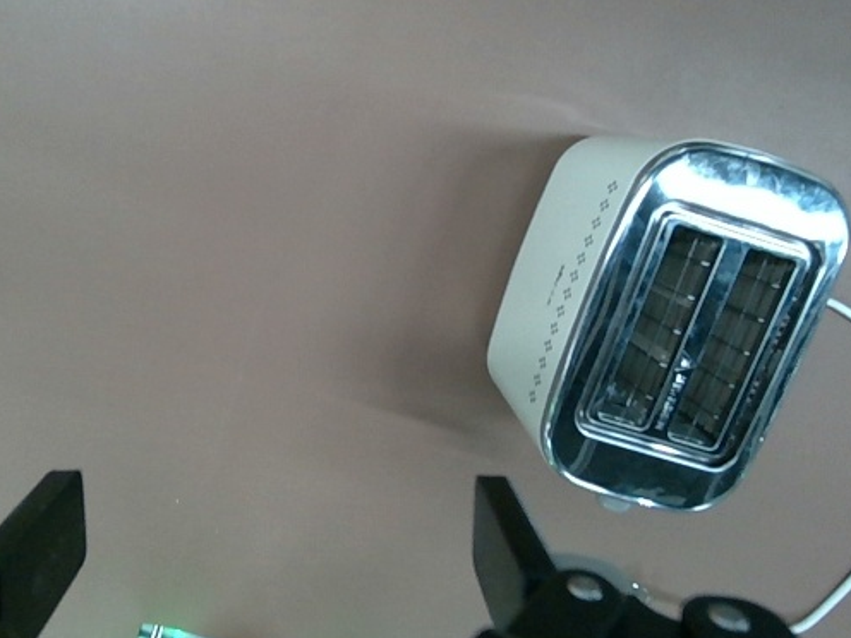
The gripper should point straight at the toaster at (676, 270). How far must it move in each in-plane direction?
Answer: Right by 25.6 centimetres and up by 1.0 centimetres
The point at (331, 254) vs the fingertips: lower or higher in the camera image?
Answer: Higher
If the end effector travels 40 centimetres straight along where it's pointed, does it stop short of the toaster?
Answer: Nope
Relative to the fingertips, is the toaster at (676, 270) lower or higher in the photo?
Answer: Higher
